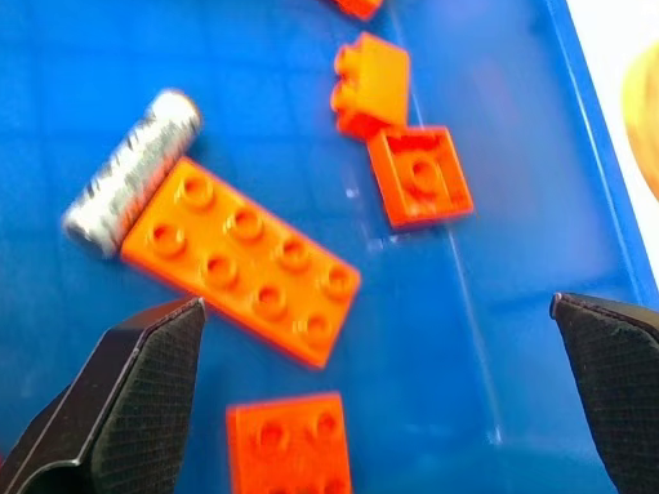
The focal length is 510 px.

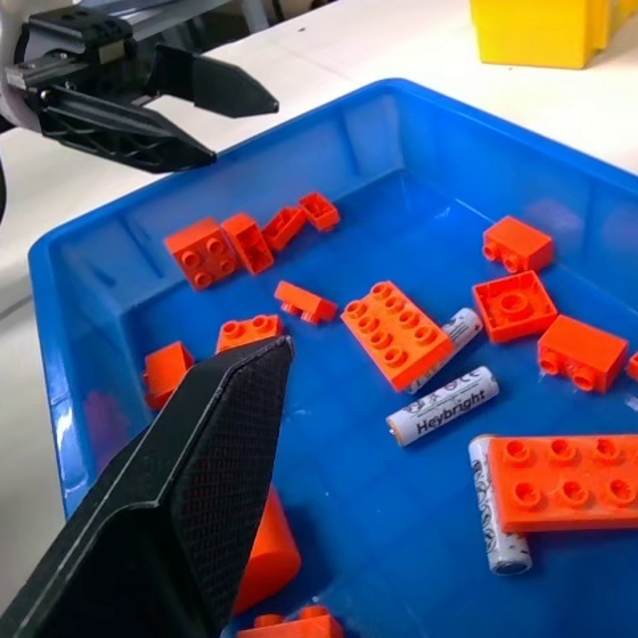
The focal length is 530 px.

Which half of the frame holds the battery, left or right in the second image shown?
right

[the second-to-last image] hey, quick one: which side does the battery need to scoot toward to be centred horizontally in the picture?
right

